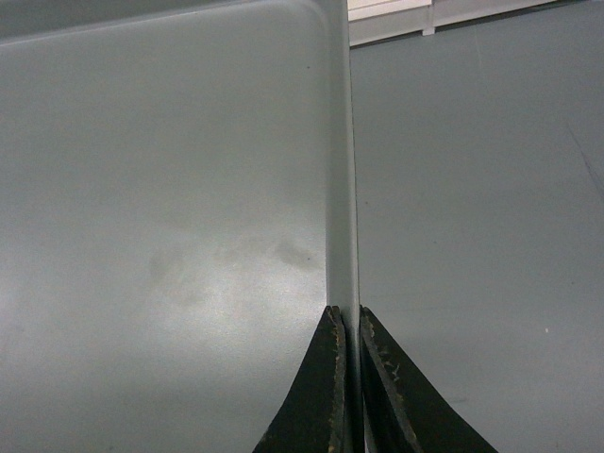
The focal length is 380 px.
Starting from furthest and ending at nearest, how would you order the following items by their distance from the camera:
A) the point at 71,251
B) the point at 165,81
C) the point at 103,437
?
the point at 165,81 > the point at 71,251 > the point at 103,437

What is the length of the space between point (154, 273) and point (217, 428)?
4.9 centimetres

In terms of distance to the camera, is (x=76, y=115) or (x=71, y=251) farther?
(x=76, y=115)

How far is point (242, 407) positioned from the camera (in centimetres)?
10.6

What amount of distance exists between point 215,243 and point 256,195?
20mm

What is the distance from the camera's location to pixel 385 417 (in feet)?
0.228

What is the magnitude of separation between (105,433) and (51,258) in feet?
0.202

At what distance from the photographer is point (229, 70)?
148 millimetres

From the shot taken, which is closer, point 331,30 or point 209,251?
point 209,251

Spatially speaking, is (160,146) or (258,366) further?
(160,146)

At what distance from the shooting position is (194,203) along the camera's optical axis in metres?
0.126

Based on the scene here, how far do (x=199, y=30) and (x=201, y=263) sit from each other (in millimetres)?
108

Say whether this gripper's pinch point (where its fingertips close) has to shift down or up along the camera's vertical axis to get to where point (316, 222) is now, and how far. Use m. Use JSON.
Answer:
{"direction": "up", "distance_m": 0.027}

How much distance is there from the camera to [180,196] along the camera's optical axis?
0.422ft

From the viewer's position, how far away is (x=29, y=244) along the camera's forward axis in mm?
133

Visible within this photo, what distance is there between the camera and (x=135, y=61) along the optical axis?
0.520ft

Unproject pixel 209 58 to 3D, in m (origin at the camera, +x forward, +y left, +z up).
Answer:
(0.152, 0.039, 0.071)

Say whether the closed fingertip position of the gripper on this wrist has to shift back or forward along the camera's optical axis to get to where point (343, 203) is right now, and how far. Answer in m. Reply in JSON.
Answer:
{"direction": "forward", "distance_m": 0.031}

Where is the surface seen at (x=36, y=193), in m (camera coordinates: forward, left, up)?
(0.143, 0.102, 0.016)

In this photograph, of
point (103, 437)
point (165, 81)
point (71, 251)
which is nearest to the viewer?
point (103, 437)

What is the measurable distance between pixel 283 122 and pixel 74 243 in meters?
0.083

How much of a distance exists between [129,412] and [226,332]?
0.034 meters

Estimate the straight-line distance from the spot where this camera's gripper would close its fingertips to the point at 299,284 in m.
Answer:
0.017

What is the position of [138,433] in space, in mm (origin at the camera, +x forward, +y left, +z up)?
(101, 45, -54)

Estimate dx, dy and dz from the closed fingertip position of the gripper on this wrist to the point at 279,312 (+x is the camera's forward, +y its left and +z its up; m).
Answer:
(0.005, 0.017, 0.001)

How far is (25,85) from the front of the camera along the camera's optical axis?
0.169 metres

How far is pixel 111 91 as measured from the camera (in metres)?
0.155
